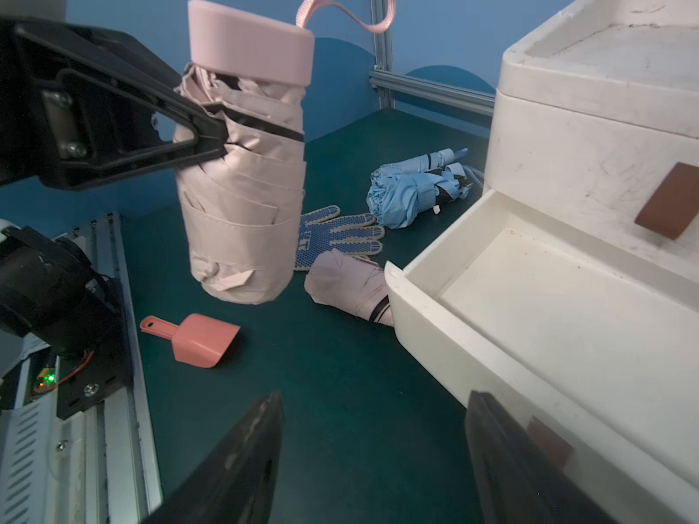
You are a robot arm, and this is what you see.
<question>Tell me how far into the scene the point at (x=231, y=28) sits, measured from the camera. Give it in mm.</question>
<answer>Approximately 117 mm.</answer>
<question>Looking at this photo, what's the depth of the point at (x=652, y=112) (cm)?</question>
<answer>Around 14.9 cm.</answer>
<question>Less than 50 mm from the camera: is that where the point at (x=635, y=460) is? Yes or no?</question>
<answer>no</answer>
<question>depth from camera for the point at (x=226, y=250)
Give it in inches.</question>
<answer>Looks like 6.6 in.</answer>
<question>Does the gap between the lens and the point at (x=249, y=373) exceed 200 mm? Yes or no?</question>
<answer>yes</answer>
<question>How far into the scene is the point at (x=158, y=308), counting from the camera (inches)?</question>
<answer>The camera is 18.0 in from the point at (x=158, y=308).</answer>
